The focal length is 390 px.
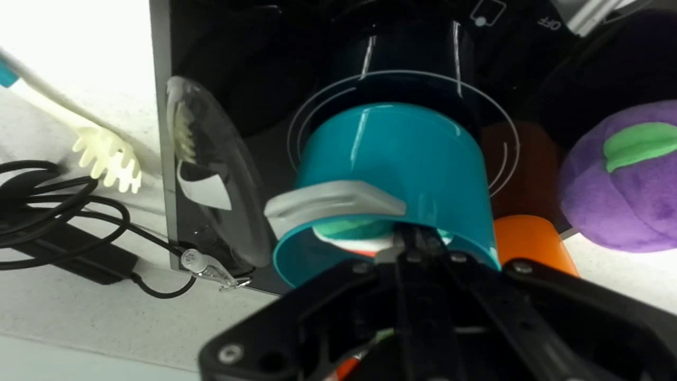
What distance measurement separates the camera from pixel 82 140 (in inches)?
10.53

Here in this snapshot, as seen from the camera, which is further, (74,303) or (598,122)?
(74,303)

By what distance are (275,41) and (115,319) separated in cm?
43.7

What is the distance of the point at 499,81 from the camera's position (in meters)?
0.186

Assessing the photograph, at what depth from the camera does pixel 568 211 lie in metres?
0.192

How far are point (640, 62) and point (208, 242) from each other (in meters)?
0.359

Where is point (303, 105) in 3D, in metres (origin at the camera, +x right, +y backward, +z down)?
(-0.020, -0.217, -0.048)

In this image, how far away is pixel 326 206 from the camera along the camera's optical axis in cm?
16.1

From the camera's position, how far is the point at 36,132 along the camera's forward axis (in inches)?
11.10

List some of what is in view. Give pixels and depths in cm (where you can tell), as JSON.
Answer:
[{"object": "blue pot", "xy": [396, 153], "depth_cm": 17.5}, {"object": "clear glass lid", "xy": [222, 179]}, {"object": "pasta fork", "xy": [109, 148], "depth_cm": 26.1}, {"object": "purple plush", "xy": [623, 179], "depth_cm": 16.3}, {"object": "orange cup", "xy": [534, 243], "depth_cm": 25.5}]

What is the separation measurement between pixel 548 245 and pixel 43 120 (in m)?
0.353

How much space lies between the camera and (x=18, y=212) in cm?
31.0

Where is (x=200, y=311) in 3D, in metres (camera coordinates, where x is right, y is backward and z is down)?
(-0.180, -0.503, 0.156)

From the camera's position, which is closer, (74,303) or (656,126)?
(656,126)

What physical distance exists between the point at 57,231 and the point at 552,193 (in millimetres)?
444

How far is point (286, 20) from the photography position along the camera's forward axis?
17.6cm

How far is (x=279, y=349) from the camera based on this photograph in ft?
0.290

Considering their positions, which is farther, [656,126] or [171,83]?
[171,83]
